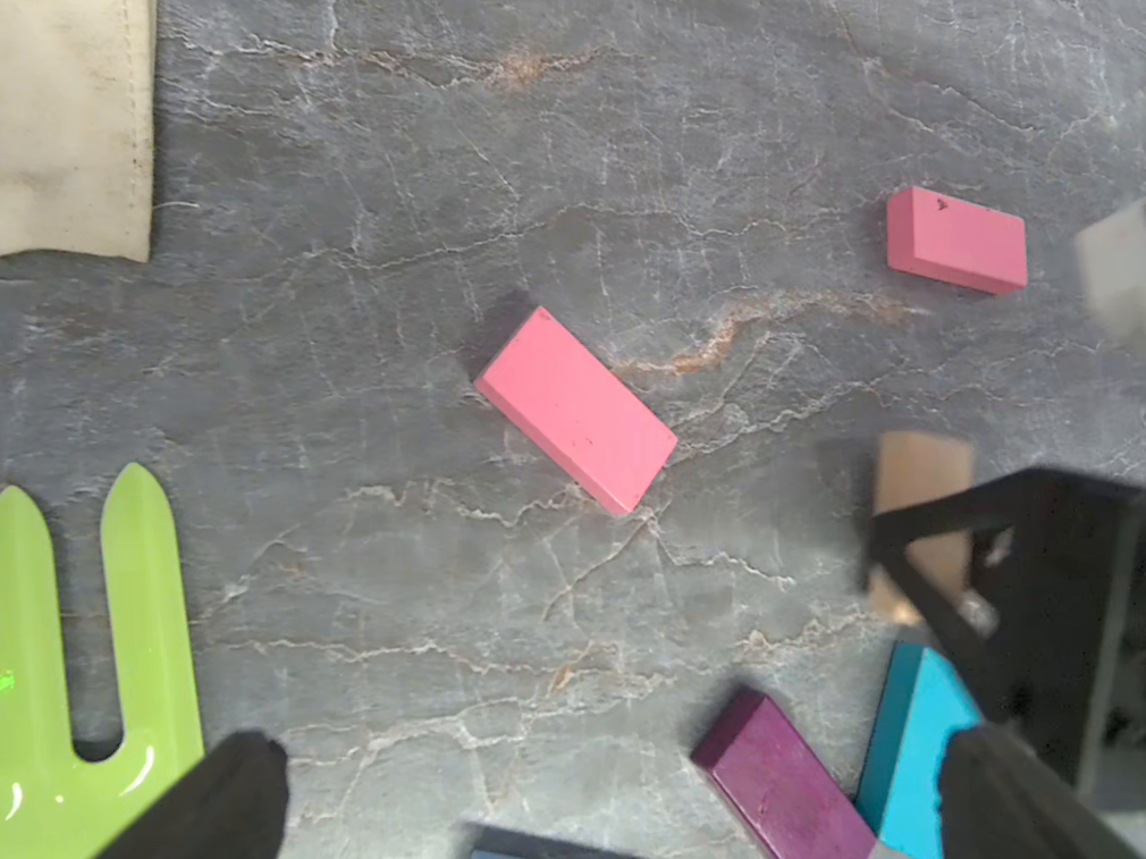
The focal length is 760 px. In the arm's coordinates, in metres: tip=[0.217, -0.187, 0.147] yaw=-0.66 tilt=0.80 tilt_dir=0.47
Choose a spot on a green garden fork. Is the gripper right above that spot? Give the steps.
Green garden fork: at (8, 731)
Going straight down, the gripper lands at: (402, 638)
Gap right in the picture ≈ -0.089 m
Gap up in the picture ≈ -0.014 m
Picture right, in the arm's axes = (cos(yaw), sin(yaw)) = (cos(-0.66), sin(-0.66)) = (0.790, -0.613)
Picture up, in the arm's axes = (-sin(yaw), cos(yaw)) = (0.613, 0.790)
Move = gap right · picture right + gap up · picture up = -0.089 · (0.790, -0.613) + (-0.014) · (0.613, 0.790) = (-0.079, 0.043) m
New position = tip + move = (0.217, -0.187) + (-0.079, 0.043) = (0.138, -0.144) m
Length of the move = √((-0.079)² + 0.043²) = 0.090 m
Lined up (within 0.02 m)? 0.090 ≥ 0.02, so no
